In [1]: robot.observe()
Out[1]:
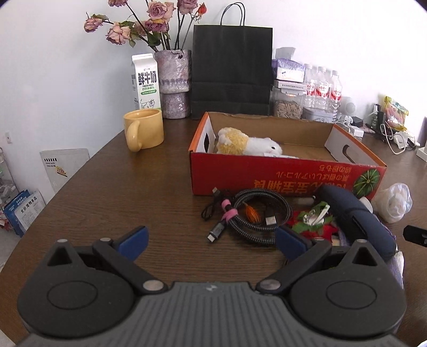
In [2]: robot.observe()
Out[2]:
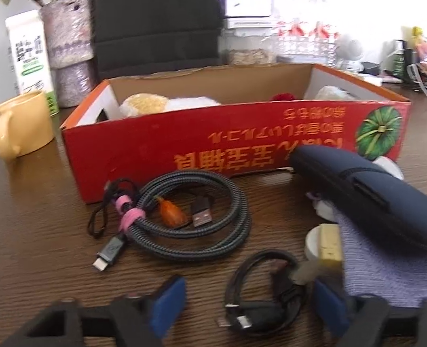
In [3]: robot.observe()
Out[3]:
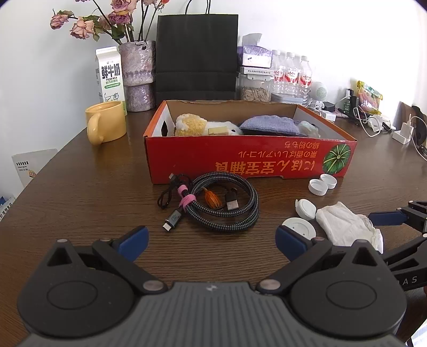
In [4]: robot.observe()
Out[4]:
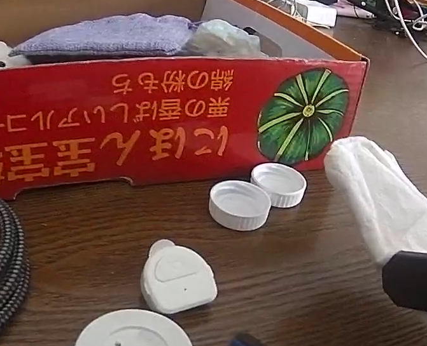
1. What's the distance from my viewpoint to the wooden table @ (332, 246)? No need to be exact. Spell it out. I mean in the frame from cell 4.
twenty-three centimetres
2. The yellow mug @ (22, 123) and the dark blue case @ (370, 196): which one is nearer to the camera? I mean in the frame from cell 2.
the dark blue case
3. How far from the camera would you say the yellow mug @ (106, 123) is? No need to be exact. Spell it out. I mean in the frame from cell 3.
thirty-eight centimetres
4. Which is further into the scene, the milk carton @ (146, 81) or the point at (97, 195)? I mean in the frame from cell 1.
the milk carton @ (146, 81)
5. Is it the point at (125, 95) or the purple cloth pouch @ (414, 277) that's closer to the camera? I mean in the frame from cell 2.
the purple cloth pouch @ (414, 277)
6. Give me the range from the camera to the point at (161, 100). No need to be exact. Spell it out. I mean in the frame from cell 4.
twenty-two centimetres
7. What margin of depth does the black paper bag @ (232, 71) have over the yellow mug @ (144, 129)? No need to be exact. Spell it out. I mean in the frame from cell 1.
fifteen centimetres
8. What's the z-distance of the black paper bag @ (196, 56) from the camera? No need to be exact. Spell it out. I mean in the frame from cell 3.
fifty-three centimetres
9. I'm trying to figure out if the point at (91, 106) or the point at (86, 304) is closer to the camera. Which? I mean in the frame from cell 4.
the point at (86, 304)
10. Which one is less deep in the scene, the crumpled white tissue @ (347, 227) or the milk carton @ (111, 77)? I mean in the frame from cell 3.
the crumpled white tissue
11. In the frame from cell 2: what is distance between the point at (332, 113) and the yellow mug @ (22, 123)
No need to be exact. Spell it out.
forty centimetres
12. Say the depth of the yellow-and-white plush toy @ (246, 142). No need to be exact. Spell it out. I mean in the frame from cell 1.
thirty-five centimetres
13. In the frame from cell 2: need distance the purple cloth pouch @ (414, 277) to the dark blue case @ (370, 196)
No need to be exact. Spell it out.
five centimetres
